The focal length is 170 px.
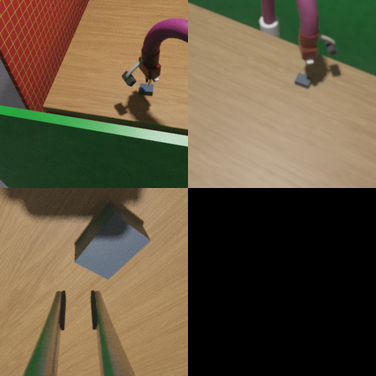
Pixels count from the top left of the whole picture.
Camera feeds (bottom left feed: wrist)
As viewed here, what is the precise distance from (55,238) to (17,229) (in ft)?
0.128

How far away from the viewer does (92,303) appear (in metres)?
0.096

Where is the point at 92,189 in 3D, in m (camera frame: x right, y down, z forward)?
(-0.001, -0.081, 0.152)

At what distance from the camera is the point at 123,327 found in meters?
0.321

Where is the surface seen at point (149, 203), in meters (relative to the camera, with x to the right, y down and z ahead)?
(0.051, -0.073, 0.165)

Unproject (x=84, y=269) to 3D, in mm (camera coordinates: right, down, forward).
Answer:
(-13, -16, 216)

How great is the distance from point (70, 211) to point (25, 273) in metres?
0.100

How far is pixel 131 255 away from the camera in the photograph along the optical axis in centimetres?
17.0

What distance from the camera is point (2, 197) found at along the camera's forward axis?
15.1cm

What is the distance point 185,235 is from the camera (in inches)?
7.54

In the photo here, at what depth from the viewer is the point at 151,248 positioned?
0.201m

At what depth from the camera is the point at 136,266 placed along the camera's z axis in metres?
0.219

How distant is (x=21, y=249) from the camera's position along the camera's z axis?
0.189m

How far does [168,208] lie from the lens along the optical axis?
17.0 cm
